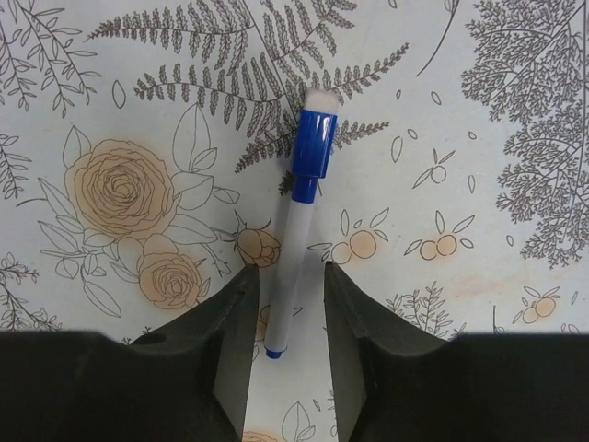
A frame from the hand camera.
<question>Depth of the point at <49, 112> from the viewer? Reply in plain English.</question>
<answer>Approximately 5.1 in.</answer>
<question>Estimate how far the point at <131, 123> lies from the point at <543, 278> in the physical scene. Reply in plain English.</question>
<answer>7.3 in</answer>
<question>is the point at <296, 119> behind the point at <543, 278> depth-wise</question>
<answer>no</answer>
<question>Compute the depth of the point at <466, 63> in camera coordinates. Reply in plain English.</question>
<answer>About 5.3 in.</answer>
